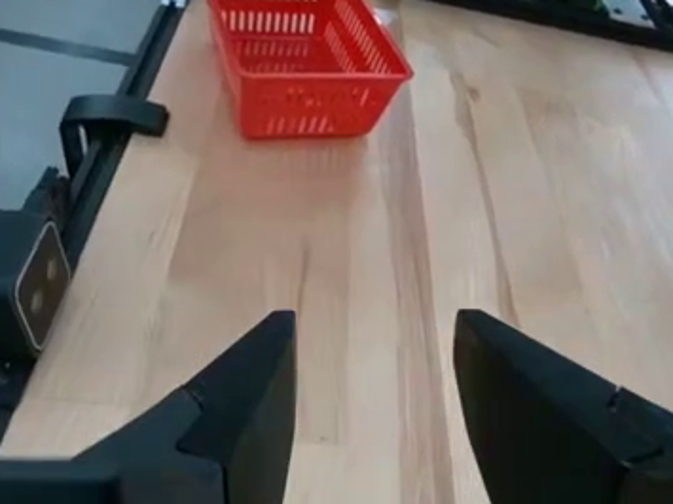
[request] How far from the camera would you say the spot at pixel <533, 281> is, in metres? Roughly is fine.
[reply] 0.36 m
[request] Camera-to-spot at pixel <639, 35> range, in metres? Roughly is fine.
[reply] 0.60 m
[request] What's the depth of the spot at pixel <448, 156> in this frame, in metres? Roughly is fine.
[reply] 0.42 m
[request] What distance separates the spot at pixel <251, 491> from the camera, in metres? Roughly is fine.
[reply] 0.07 m
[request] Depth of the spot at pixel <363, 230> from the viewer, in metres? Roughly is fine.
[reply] 0.35 m
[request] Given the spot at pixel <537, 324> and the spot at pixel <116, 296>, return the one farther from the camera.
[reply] the spot at pixel <537, 324>
